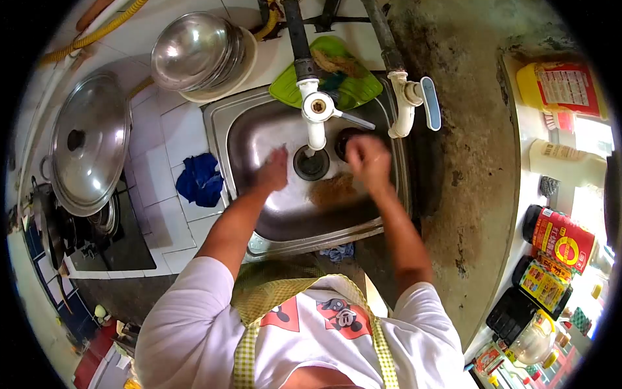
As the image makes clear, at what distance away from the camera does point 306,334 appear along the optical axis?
210 millimetres

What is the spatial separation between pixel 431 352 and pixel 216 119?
1.916ft

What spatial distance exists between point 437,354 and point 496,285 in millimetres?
208

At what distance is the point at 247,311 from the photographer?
0.214 metres

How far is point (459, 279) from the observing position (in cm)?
33.2

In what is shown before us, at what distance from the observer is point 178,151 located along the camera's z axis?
431 mm

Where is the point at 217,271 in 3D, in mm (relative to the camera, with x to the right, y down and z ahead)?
(-123, 100, 228)

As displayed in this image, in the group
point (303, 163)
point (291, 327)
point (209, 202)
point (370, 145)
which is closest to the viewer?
point (291, 327)

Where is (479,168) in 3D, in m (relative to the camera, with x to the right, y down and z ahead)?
(0.290, -0.048, 0.255)

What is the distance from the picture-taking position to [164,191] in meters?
0.441

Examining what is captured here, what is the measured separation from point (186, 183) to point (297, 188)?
0.330 m

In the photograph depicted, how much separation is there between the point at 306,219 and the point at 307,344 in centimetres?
42.2

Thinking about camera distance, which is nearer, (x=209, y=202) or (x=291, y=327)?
(x=291, y=327)

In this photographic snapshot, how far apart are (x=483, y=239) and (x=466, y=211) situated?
0.225 ft

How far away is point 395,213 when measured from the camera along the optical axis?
0.360 m

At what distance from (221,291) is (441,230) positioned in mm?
467

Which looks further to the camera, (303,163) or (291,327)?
(303,163)

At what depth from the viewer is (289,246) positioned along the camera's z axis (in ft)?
1.629

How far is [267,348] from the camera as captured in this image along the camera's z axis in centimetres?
16.5

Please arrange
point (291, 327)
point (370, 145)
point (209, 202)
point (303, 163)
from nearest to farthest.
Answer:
1. point (291, 327)
2. point (370, 145)
3. point (209, 202)
4. point (303, 163)

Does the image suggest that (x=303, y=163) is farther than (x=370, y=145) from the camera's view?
Yes

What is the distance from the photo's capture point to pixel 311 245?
0.500m

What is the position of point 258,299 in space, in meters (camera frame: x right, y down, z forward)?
(-0.071, 0.142, 0.239)
